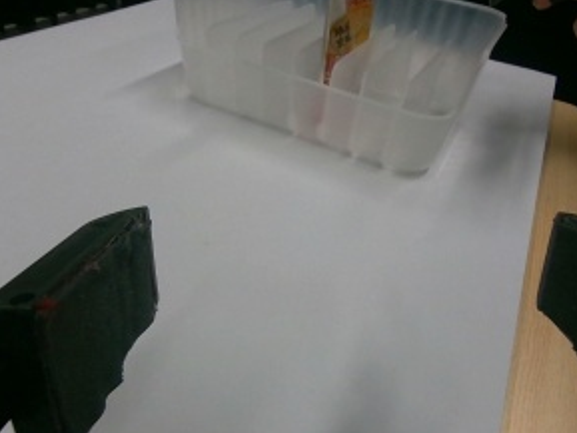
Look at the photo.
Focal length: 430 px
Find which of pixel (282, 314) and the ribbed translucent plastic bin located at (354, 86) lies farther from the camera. The ribbed translucent plastic bin located at (354, 86).
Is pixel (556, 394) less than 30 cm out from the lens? Yes.
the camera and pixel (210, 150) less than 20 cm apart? No.
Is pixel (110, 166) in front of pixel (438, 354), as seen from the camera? No.
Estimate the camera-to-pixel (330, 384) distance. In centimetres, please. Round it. 18 cm.
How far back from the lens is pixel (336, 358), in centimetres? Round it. 19 cm.
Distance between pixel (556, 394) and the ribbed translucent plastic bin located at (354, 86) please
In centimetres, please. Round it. 22 cm.
